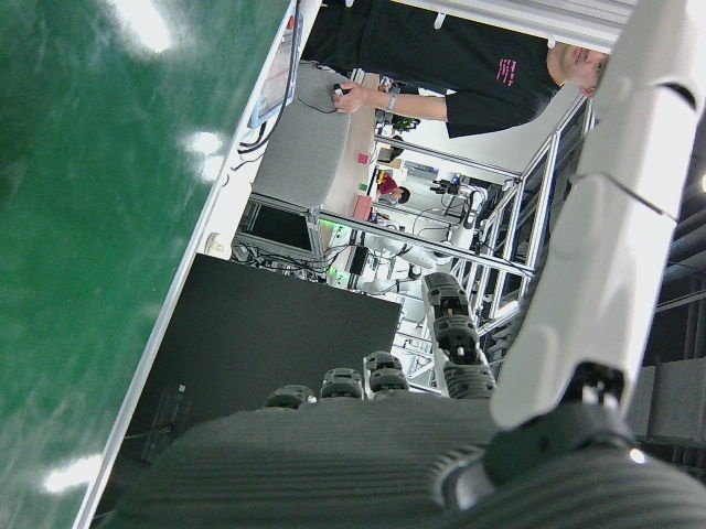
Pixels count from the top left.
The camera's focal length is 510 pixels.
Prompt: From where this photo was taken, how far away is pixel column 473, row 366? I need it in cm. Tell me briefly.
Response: Close to 18.8 cm.

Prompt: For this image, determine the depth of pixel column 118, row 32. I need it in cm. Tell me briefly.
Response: 14.6 cm or so.

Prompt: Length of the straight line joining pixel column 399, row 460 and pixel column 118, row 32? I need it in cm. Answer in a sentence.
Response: It's about 13.9 cm.

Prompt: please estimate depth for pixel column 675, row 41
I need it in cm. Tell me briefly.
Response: Roughly 8.5 cm.

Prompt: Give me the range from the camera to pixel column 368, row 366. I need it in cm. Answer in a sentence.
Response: The depth is 23.0 cm.

